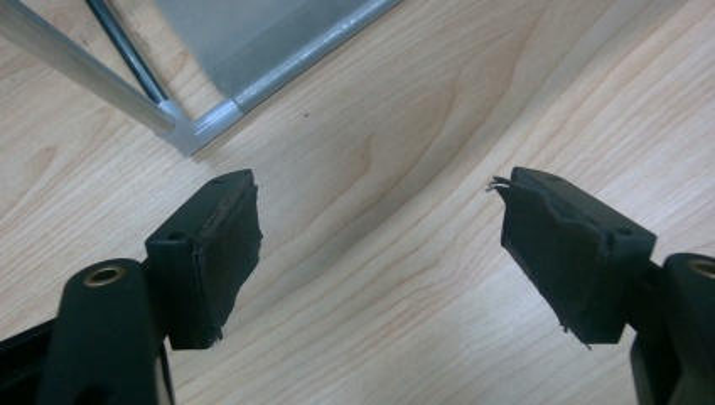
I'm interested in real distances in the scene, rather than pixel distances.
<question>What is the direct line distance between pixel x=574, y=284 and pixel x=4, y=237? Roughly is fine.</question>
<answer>24cm</answer>
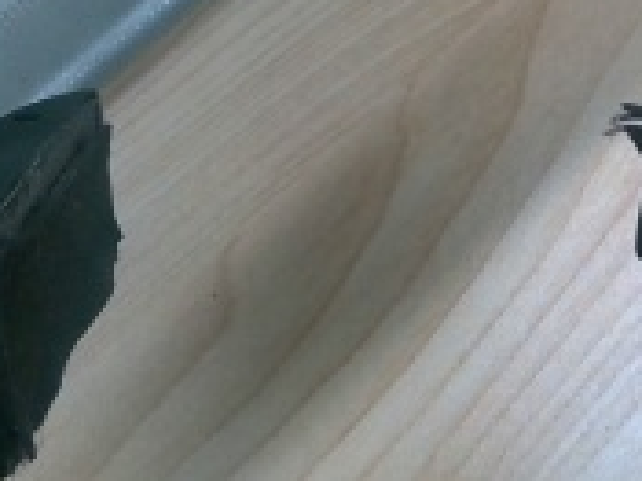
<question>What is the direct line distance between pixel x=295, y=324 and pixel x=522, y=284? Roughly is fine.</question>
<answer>5cm</answer>
